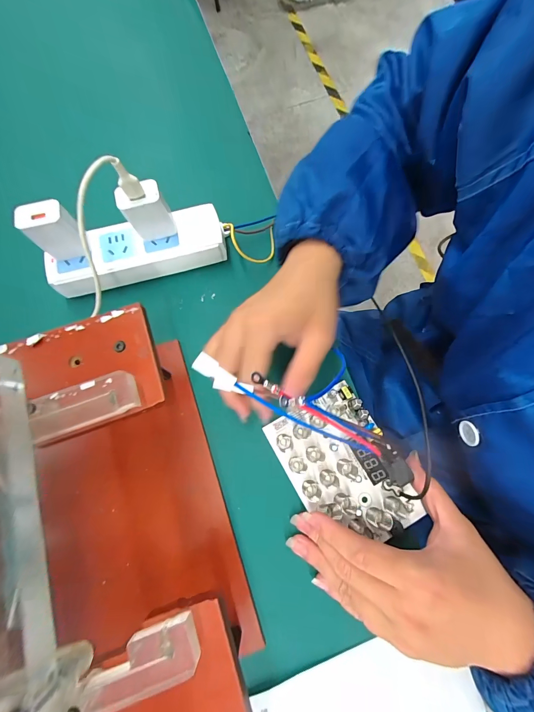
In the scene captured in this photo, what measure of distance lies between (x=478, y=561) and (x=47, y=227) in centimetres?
41.4

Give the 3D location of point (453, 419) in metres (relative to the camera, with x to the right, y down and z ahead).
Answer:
(0.162, 0.055, 0.263)

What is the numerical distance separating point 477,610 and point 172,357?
0.955 ft

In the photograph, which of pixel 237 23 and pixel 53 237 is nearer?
pixel 53 237

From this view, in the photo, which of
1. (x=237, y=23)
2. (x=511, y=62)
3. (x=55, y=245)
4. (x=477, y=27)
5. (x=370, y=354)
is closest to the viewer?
(x=511, y=62)

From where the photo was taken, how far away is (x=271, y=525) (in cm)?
25.4

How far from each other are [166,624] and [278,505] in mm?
128

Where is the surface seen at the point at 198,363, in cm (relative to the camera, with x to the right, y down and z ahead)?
(-3.3, 0.4, 14.8)

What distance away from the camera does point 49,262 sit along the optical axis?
0.952 feet

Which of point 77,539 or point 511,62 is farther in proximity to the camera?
point 77,539

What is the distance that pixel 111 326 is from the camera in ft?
0.66

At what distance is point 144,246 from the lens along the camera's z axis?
0.29 meters

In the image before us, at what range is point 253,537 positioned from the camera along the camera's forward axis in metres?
0.25

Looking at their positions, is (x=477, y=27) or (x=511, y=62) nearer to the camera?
(x=511, y=62)

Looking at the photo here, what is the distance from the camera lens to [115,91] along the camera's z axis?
48.7 cm

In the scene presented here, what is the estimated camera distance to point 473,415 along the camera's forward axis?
0.24 meters

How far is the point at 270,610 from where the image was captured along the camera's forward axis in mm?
236

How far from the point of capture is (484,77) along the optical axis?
17.5 centimetres

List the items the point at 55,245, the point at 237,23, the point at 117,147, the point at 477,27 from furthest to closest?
the point at 237,23 > the point at 117,147 > the point at 55,245 > the point at 477,27

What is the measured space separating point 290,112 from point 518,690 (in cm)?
173.1

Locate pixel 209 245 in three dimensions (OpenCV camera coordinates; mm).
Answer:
(-56, -108, 295)

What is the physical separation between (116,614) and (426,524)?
248mm

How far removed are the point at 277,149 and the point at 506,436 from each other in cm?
141.1
